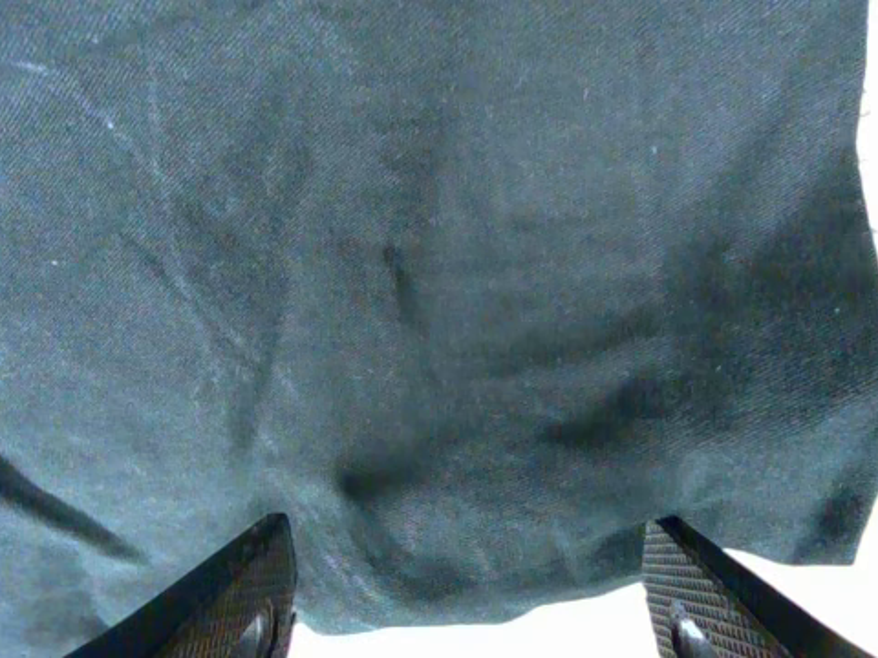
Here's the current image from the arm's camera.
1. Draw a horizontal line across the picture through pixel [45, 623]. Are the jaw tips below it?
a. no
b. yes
a
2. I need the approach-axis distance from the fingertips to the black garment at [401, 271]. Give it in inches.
0.8 in
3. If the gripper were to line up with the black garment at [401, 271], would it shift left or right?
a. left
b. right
a
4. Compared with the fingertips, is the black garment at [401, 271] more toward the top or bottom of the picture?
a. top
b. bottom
a
